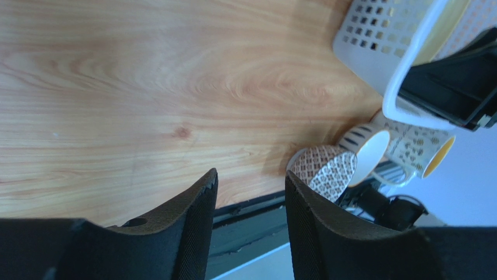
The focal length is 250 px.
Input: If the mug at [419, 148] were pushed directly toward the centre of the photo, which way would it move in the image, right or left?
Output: left
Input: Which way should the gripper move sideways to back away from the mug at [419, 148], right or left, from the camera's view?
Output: left
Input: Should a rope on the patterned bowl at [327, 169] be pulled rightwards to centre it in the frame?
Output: no
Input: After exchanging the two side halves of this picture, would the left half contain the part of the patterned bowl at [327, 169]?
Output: yes
